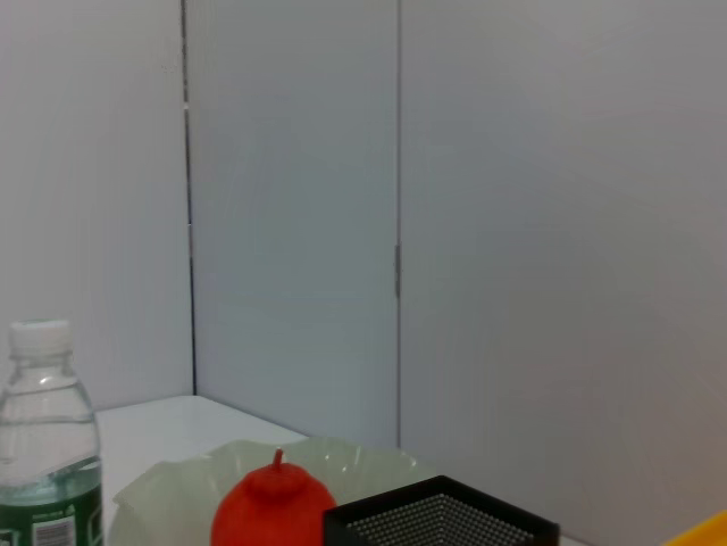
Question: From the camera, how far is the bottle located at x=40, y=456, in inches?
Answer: 14.9 inches

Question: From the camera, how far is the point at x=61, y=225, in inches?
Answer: 31.8 inches

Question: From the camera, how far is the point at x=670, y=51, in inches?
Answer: 16.9 inches

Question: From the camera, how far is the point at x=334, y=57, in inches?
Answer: 26.2 inches

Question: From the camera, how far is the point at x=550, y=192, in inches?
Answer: 19.6 inches

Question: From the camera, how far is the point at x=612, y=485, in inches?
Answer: 18.9 inches

